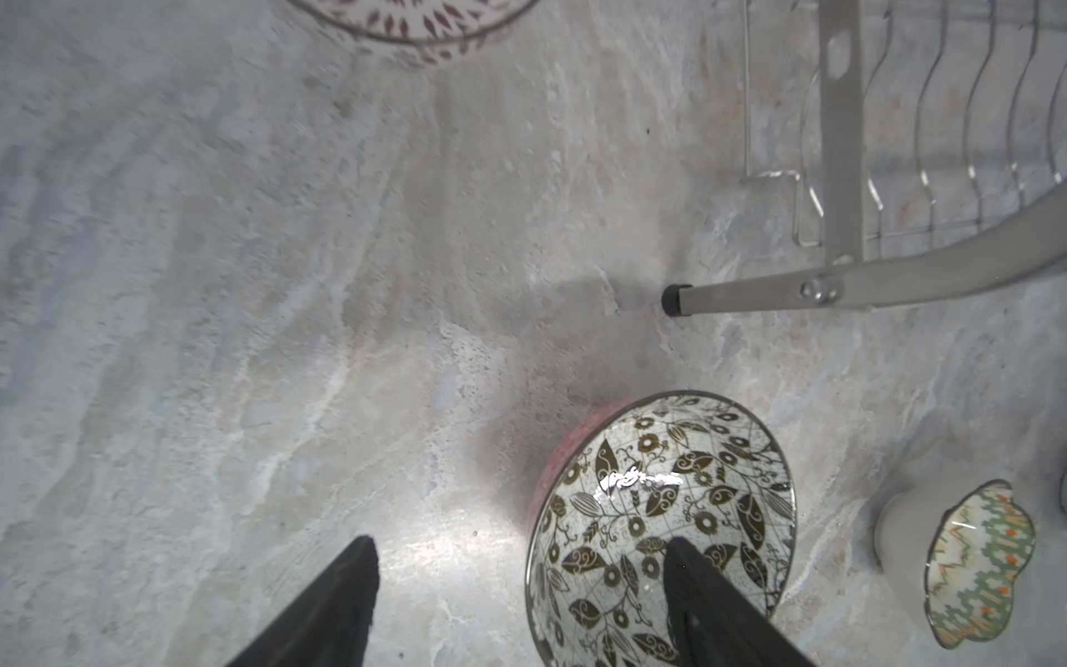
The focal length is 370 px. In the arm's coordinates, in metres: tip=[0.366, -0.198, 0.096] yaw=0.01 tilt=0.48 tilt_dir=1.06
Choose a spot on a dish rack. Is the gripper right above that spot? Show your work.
Dish rack: at (939, 253)
Going straight down, the gripper lands at: (476, 448)
Offset right in the picture: about 0.091 m
Offset up in the picture: about 0.070 m
Picture right, in the arm's axes = (cos(yaw), sin(yaw)) = (cos(0.01), sin(0.01)) = (1.000, 0.010)
Picture up, in the arm's axes = (-sin(yaw), cos(yaw)) = (-0.010, 1.000)
Move = offset right * picture right + offset up * picture up = 0.091 * (1.000, 0.010) + 0.070 * (-0.010, 1.000) = (0.090, 0.071) m
Goal = tip + move = (0.366, -0.198) + (0.090, 0.071) = (0.456, -0.127) m
Length of the move = sqrt(0.090^2 + 0.071^2) = 0.115 m
Lined up (within 0.02 m)? 0.115 >= 0.02, so no
